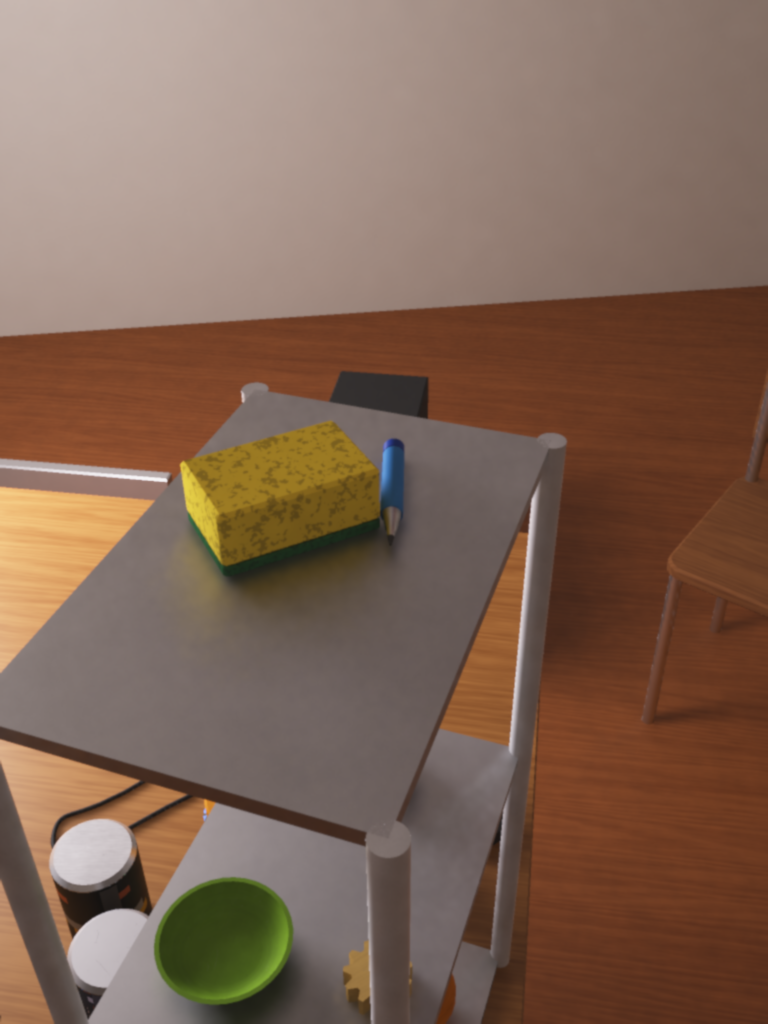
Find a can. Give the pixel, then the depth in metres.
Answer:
[98, 872], 0.890 metres

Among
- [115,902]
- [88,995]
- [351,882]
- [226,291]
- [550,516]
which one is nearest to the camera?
[550,516]

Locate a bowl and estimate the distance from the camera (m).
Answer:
(223, 940), 0.650 m

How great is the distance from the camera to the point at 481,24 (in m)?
3.574

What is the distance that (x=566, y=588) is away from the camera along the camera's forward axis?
9.143ft

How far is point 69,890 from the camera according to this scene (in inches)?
34.71

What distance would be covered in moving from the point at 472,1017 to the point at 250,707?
22.59 inches

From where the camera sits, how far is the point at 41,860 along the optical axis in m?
1.028

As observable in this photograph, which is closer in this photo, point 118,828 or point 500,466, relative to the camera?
point 500,466

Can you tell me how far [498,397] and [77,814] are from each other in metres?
2.715

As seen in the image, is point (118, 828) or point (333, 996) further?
point (118, 828)

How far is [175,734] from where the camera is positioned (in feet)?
1.433

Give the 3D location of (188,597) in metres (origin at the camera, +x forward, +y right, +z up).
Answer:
(0.507, -0.094, -0.041)

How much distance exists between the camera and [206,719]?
443mm

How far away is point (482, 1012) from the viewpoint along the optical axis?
0.892 metres

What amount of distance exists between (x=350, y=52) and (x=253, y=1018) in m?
3.491

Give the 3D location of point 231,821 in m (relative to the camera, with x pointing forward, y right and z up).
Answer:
(0.727, -0.105, -0.214)

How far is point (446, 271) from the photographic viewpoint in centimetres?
408.8

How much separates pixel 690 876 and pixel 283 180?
2.749 meters
